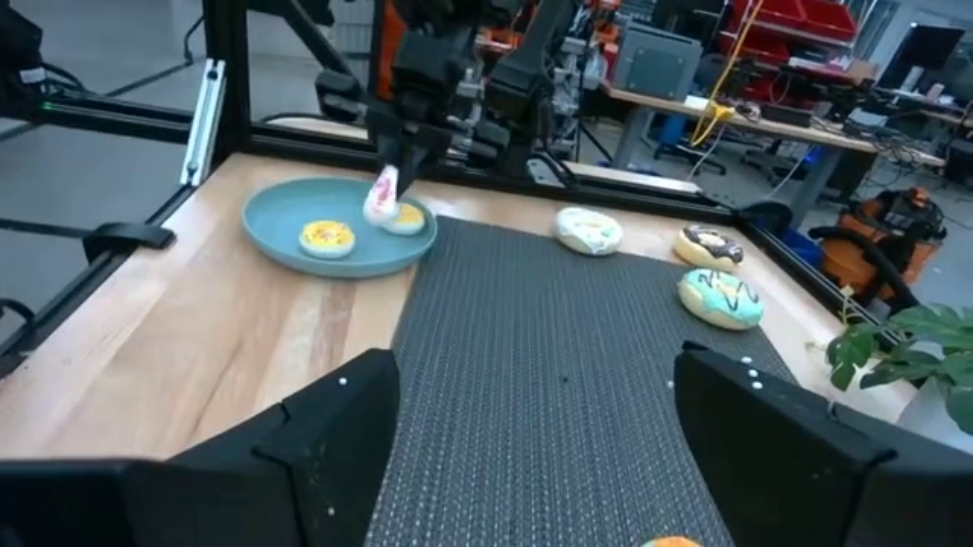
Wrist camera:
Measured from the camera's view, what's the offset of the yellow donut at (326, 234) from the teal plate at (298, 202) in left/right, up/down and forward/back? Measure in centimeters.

5.1 cm to the right / 3.9 cm down / 6.7 cm back.

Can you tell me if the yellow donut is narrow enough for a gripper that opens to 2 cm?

No.

